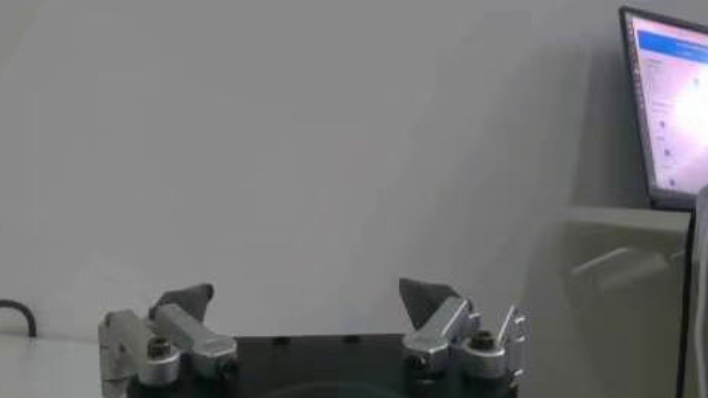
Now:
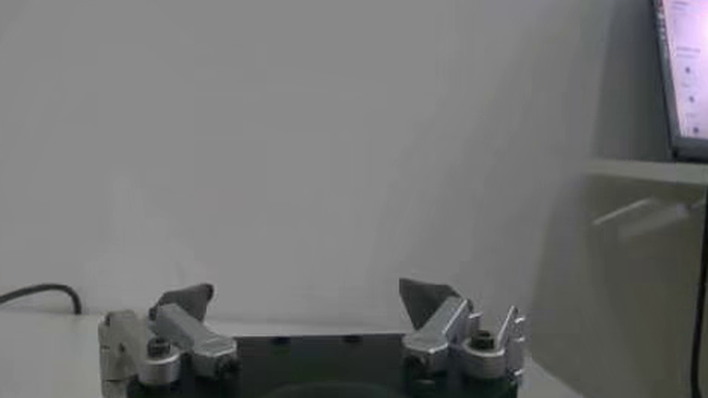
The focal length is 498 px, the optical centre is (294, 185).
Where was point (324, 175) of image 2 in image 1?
[304, 206]
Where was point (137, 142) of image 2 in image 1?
[114, 158]
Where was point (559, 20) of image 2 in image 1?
[540, 70]
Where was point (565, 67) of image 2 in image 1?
[546, 115]
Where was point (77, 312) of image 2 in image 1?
[32, 335]
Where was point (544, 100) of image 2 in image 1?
[525, 146]
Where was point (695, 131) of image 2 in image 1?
[671, 184]
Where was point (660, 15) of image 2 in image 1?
[636, 71]
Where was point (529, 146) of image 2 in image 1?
[510, 191]
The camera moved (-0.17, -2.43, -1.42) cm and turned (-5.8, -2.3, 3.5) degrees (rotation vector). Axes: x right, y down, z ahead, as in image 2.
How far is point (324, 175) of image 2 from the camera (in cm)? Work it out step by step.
Same point in image 1: (304, 206)
Lens distortion: small
Corrected for the turn = (304, 206) rotated by (5.8, 2.3, -3.5) degrees = (324, 154)
Parallax in y = 154 - 175 = -21 px
Pixels from centre = 154 - 185 = -31 px
Depth = (focal length * move down - pixels from centre * move ahead) / parallax = (498 * (-2.43) - (-31) * (-1.42)) / (-21) = (-1210.14 - 44.02) / (-21) = -1254.16 / (-21) = 59.7 cm
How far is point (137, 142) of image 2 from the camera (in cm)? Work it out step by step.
Same point in image 1: (114, 158)
Lens distortion: small
Corrected for the turn = (114, 158) rotated by (5.8, 2.3, -3.5) degrees = (132, 118)
Parallax in y = 118 - 142 = -24 px
Pixels from centre = 118 - 185 = -67 px
Depth = (focal length * move down - pixels from centre * move ahead) / parallax = (498 * (-2.43) - (-67) * (-1.42)) / (-24) = (-1210.14 - 95.14) / (-24) = -1305.28 / (-24) = 54.4 cm
